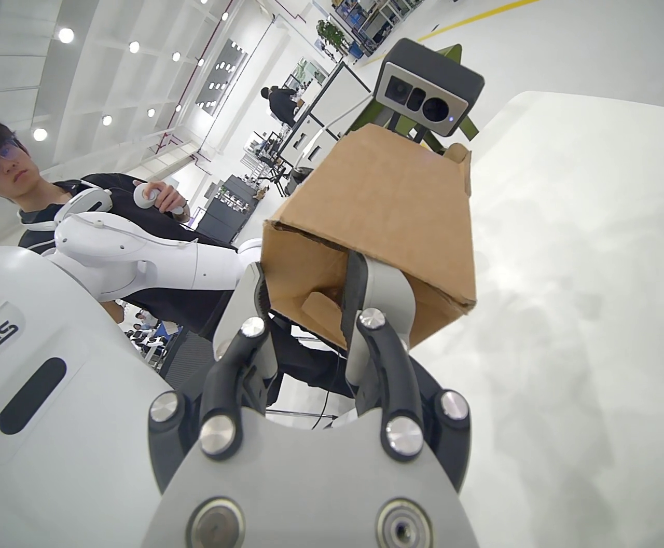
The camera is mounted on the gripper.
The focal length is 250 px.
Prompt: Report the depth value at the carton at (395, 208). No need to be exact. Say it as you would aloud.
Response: thirteen centimetres

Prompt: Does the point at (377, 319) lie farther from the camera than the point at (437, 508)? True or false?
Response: true

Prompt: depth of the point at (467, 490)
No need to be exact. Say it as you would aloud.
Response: twenty-seven centimetres

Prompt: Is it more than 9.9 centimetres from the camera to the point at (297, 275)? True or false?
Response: true

